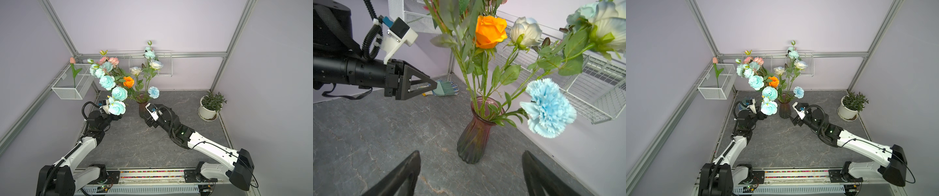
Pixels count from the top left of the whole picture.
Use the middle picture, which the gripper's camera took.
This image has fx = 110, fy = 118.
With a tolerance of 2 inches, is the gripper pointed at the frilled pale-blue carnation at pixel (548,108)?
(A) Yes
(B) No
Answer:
B
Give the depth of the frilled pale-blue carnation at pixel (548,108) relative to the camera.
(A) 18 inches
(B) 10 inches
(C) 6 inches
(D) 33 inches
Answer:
C
